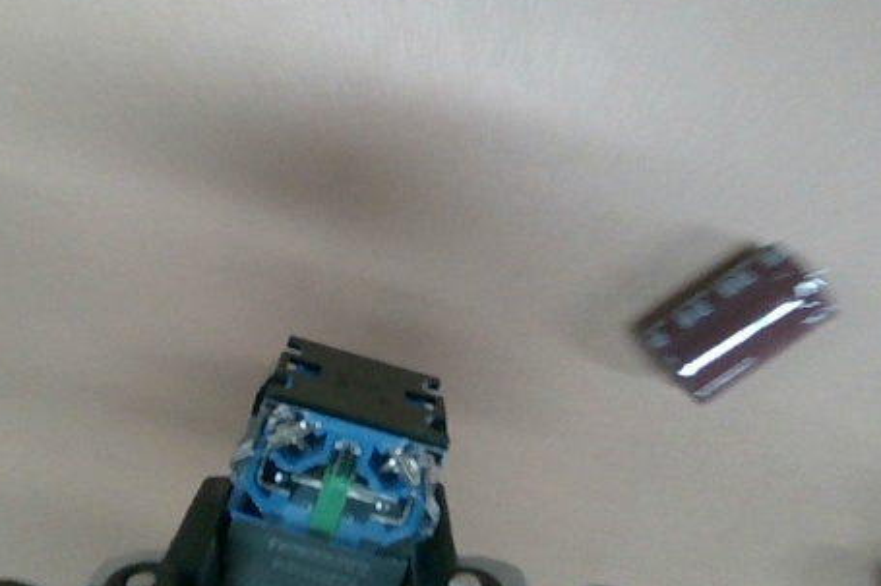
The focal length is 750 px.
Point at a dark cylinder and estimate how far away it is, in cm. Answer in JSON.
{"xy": [734, 323], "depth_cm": 23.5}
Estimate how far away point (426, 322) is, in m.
0.261
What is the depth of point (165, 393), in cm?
26.9
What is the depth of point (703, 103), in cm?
24.2
